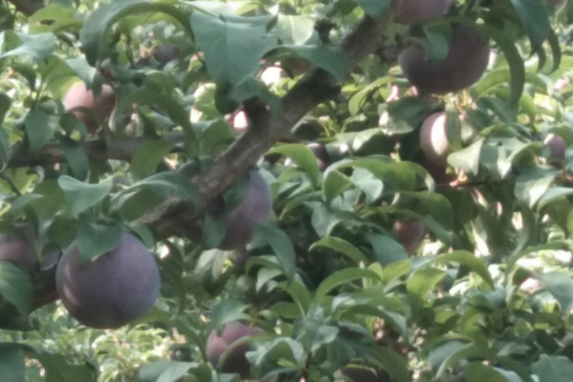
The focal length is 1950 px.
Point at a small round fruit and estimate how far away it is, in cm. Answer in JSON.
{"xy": [109, 284], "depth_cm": 102.1}
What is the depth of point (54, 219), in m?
1.06
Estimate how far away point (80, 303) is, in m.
1.03
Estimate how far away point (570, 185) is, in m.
1.34
